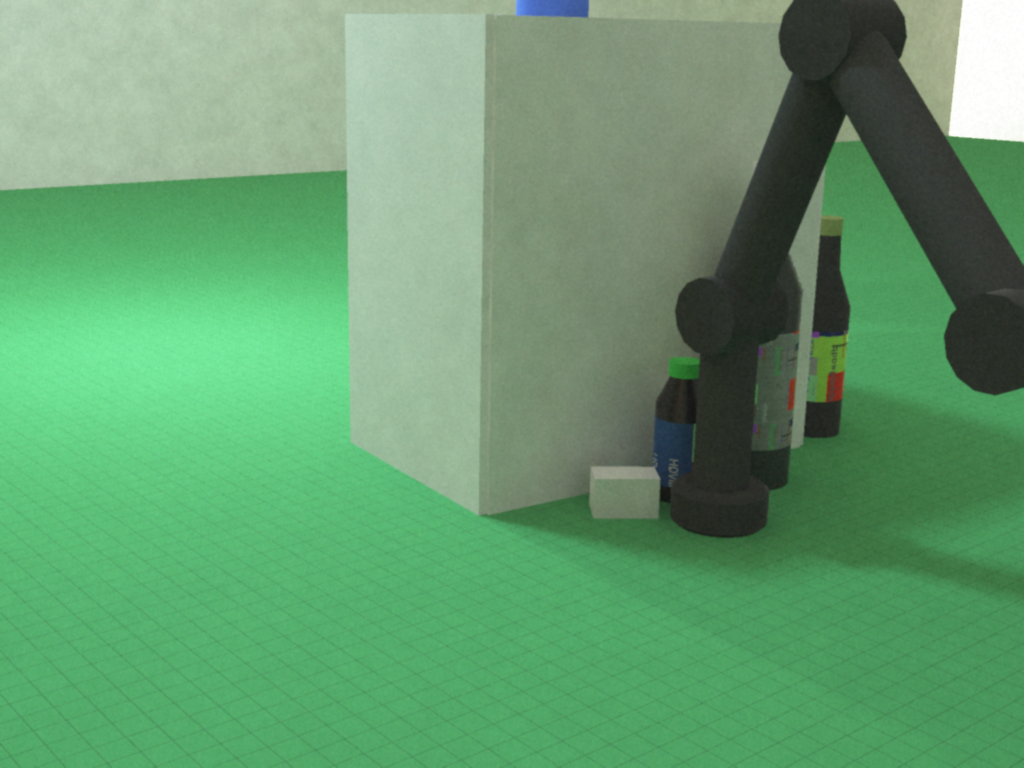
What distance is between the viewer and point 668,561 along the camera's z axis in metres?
1.049

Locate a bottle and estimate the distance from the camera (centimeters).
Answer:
(827, 336), 135.3 centimeters

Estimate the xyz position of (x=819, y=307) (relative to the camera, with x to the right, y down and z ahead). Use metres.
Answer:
(0.319, -0.079, 1.348)

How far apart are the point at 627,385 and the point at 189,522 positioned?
0.409m

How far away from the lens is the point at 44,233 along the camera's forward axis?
263.2 cm

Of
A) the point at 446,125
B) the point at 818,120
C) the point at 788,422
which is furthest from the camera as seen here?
the point at 788,422

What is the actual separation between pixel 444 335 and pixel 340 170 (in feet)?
9.470

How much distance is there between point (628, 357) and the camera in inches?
46.89

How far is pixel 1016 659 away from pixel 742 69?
577 millimetres

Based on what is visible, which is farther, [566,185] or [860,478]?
[860,478]

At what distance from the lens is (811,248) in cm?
129.3

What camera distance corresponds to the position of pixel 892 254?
8.492ft

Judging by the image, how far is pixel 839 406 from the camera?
1385 millimetres

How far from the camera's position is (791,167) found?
996 mm

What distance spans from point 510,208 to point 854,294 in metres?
1.232

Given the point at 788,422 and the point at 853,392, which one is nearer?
the point at 788,422

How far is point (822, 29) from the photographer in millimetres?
937

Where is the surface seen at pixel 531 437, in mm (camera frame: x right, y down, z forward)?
(17, 47, 1149)
